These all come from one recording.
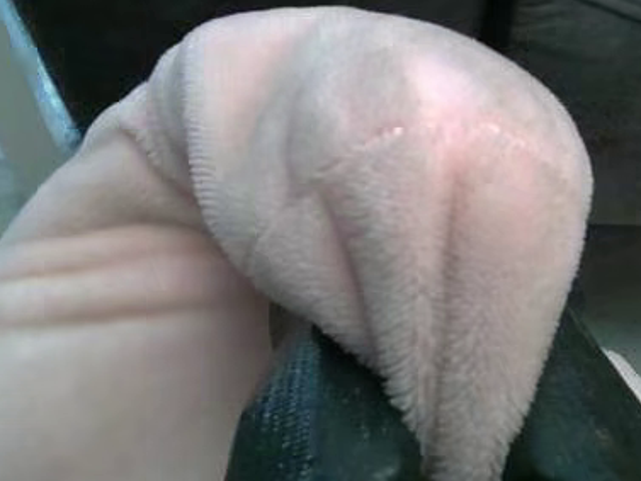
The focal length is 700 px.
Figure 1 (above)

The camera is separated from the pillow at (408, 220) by 6 cm.
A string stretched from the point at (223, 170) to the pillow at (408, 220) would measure 3 cm.
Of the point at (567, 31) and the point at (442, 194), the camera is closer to the point at (442, 194).
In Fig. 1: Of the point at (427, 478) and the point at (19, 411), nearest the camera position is the point at (427, 478).
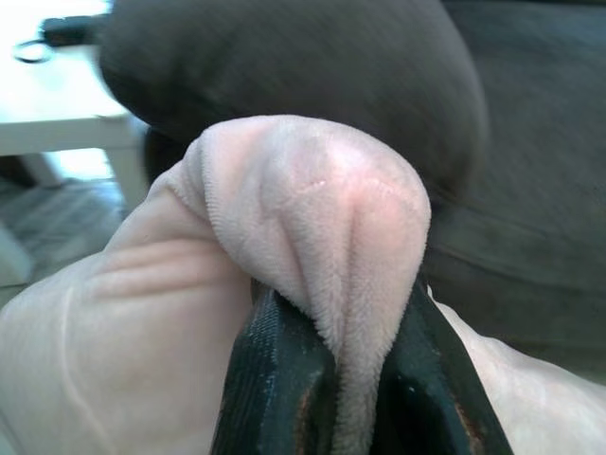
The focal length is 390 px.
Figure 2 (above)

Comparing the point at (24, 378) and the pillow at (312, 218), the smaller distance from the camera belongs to the pillow at (312, 218).
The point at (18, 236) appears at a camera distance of 83 cm.
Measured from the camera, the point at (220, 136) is 9 cm away.
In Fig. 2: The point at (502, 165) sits 32 cm from the camera.
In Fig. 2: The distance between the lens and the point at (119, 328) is 11 cm.
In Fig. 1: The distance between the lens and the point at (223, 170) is 8 cm.
